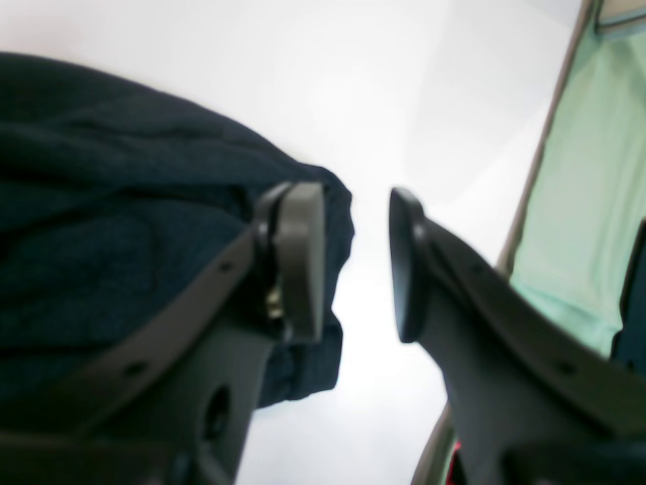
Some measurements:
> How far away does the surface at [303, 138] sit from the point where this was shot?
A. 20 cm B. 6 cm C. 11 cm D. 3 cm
A
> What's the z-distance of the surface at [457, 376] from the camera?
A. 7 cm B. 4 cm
A
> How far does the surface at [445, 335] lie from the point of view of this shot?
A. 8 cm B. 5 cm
A
